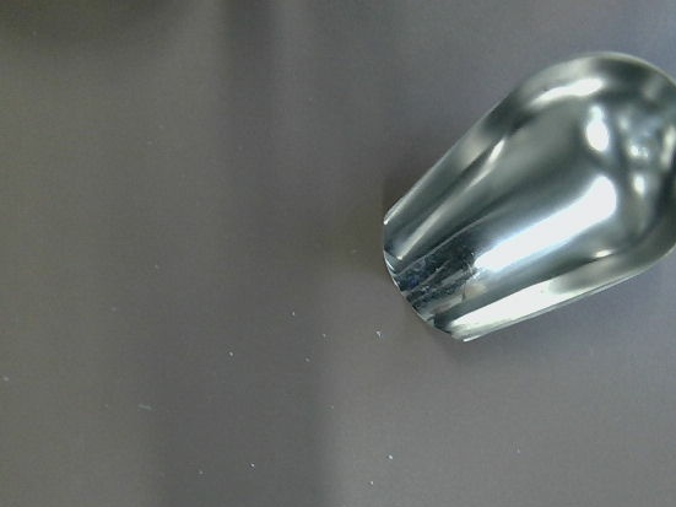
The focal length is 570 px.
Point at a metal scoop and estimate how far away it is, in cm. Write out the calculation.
Position in the image: (573, 184)
Opposite edges: (554, 65), (637, 272)
Apparent size = √((637 − 554)² + (272 − 65)²) = 223 px
Physical size ≈ 9.7 cm
Distance = focal length × physical size / apparent size = 570 × 9.7 / 223 = 24.8 cm
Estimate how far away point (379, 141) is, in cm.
28.3
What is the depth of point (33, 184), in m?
0.283
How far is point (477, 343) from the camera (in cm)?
28.6
